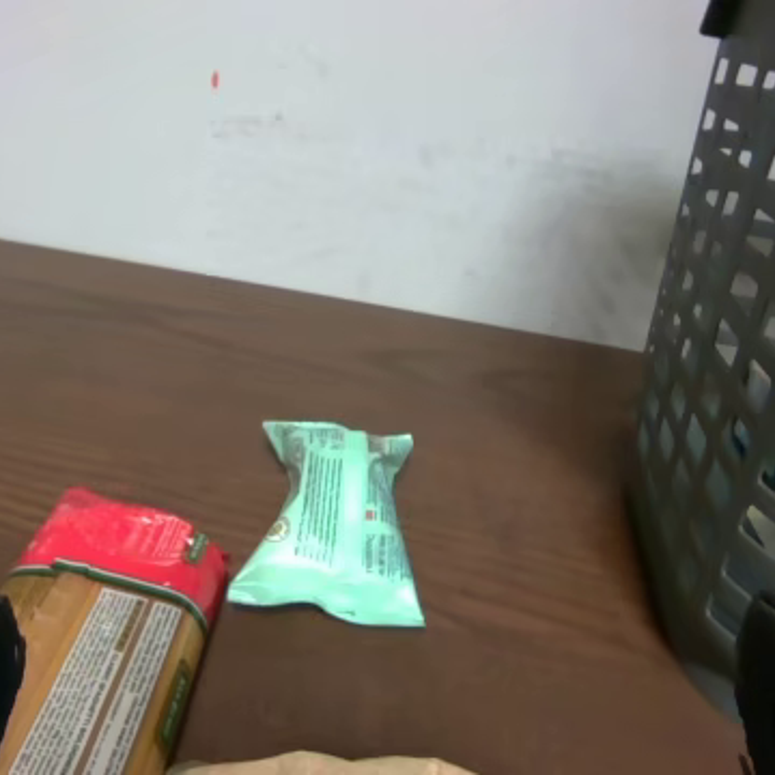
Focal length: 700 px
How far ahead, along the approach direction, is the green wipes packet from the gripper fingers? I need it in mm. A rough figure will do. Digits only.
177
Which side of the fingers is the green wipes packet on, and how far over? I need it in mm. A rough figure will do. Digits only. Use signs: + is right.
-9
